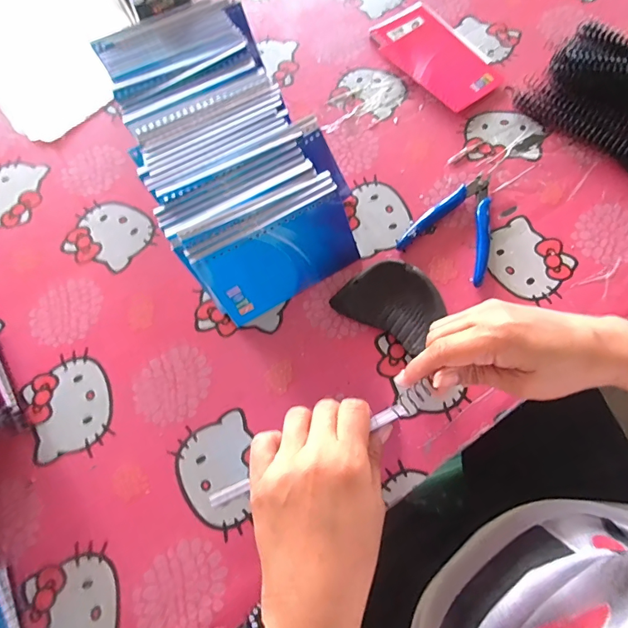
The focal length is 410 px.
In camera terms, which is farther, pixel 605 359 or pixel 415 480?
pixel 415 480

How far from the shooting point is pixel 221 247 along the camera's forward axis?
1.084 ft

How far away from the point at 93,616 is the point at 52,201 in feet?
1.23

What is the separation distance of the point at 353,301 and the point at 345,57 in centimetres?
31.8

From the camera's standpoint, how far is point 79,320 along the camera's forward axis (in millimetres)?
409

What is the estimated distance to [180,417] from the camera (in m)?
0.37

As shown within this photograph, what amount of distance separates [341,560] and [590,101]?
46.5cm

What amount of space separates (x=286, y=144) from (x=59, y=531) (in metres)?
0.36

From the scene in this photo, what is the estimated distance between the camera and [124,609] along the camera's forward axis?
330mm

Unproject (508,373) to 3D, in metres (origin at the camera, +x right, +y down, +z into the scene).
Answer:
(0.121, 0.036, 0.244)

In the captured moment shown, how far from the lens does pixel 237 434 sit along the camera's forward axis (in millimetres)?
356

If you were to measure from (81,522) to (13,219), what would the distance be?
30.8 centimetres

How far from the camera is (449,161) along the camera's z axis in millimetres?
407

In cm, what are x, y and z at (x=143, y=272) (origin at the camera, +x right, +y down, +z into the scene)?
(-16.2, -4.3, 41.5)

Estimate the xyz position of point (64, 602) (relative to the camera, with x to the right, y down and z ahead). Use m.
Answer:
(-0.178, 0.207, 0.339)

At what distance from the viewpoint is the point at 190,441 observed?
1.183 ft

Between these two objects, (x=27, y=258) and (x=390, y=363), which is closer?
(x=390, y=363)

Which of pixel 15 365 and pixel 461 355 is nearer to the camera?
pixel 461 355

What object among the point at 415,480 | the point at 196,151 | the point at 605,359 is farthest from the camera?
the point at 196,151

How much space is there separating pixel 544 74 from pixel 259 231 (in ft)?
1.20

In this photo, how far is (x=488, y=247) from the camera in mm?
366

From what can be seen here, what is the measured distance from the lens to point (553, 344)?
8.97 inches

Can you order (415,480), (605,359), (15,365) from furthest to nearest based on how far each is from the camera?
(15,365) → (415,480) → (605,359)
